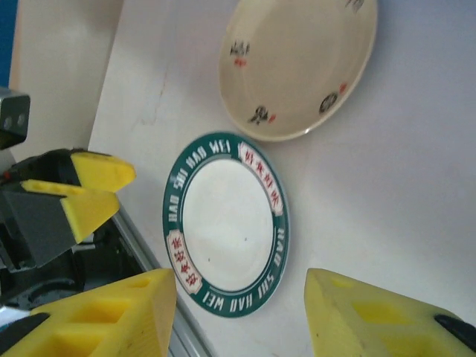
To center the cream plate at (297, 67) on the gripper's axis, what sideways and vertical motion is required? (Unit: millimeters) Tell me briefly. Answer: The gripper should go 48 mm right and 46 mm up.
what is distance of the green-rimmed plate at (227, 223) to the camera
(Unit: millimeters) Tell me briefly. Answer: It's roughly 295 mm from the lens.
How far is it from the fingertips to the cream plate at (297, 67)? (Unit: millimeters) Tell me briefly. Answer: Approximately 203 mm.
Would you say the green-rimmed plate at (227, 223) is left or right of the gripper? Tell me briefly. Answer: Left, that's it.
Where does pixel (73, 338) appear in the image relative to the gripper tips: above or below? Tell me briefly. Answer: Pixel (73, 338) appears below the gripper tips in the image.
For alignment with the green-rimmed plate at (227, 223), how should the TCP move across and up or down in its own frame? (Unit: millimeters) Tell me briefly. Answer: It's 13 mm left and 101 mm down.
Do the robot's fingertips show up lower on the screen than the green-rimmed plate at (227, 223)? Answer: Yes.
